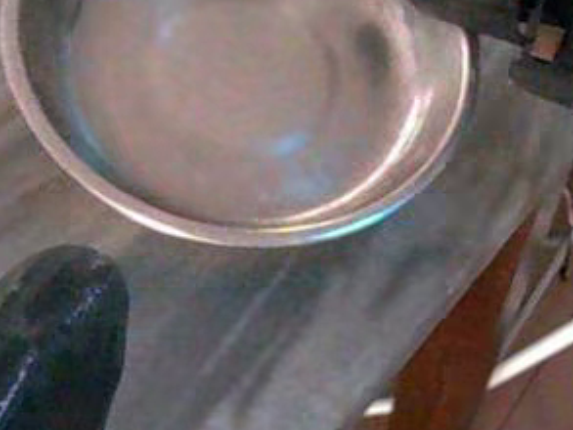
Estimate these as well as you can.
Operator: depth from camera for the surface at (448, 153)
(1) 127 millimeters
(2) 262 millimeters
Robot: 2
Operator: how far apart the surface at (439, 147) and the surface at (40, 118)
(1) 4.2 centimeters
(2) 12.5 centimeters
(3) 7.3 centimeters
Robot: 2
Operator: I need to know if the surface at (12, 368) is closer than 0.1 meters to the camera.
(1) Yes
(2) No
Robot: 1
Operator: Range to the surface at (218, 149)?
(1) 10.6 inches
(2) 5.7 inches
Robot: 1
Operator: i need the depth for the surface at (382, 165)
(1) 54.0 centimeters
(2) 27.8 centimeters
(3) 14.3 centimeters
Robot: 2
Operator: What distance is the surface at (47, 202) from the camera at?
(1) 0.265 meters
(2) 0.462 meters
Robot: 1
